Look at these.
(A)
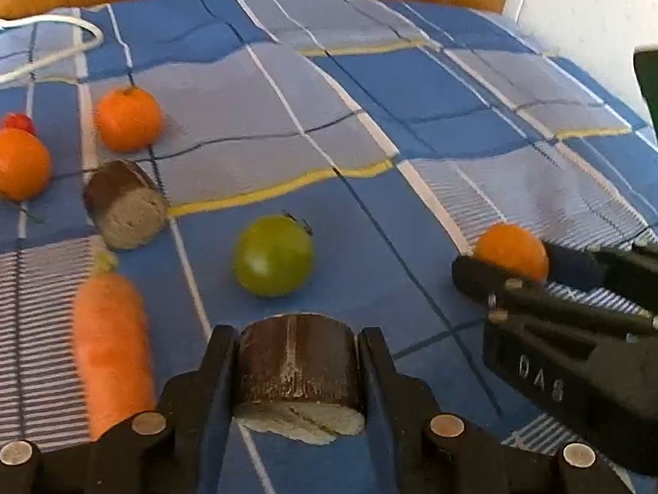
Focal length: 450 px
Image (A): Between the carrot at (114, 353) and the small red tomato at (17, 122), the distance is 15.9 cm.
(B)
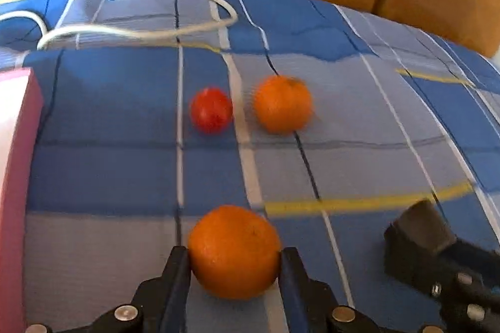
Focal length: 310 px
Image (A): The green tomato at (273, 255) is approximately 3.2 cm in width.
